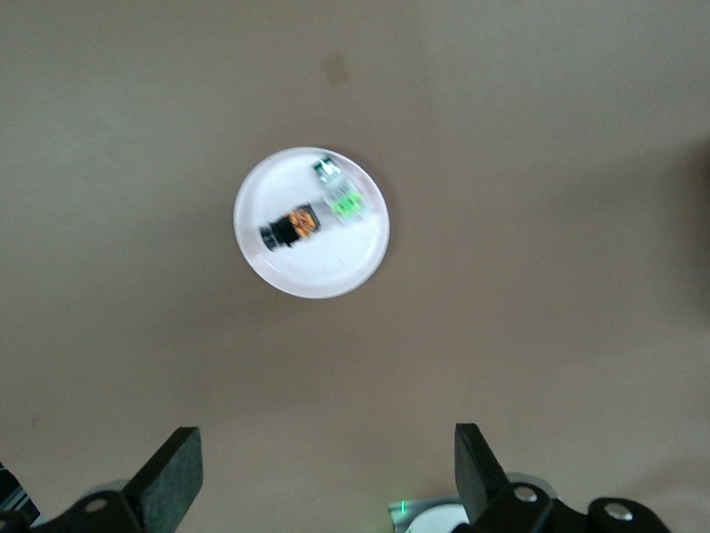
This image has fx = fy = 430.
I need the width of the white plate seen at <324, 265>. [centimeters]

18.7 cm, roughly.

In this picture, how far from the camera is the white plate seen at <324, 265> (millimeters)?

The camera is 546 mm from the white plate seen at <324, 265>.

